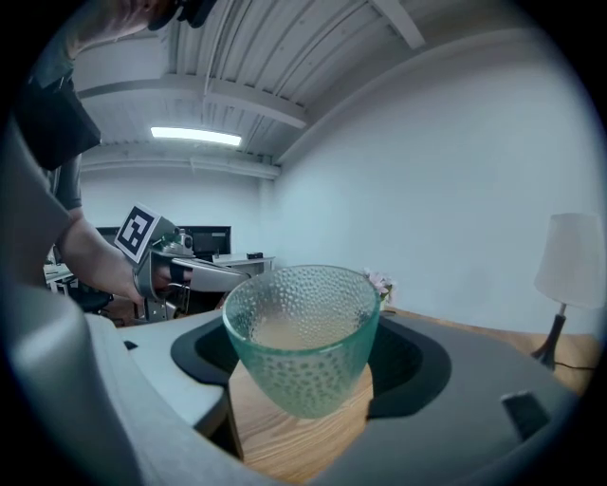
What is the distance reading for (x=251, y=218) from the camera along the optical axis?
2778 millimetres

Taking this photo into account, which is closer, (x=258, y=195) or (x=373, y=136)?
(x=373, y=136)

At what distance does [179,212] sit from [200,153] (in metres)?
1.124

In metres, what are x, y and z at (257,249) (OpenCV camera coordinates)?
(-0.917, 0.151, 2.865)

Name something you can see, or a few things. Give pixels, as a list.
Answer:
- dimpled green glass cup (302, 335)

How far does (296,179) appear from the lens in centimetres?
190.5

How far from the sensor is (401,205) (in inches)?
33.15

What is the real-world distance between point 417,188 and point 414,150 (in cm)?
24.8

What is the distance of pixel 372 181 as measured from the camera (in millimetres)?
1004

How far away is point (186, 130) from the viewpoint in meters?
1.037

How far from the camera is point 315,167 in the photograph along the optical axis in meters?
1.552

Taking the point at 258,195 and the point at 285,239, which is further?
the point at 258,195

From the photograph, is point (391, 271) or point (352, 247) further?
point (352, 247)

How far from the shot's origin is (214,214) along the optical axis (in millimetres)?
2427

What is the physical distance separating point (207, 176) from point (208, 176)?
0.018 metres

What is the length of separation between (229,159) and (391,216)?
7.426 feet

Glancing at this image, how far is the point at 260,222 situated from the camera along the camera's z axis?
2847 millimetres

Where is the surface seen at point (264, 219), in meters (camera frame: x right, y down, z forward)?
(-0.730, -0.419, 2.679)
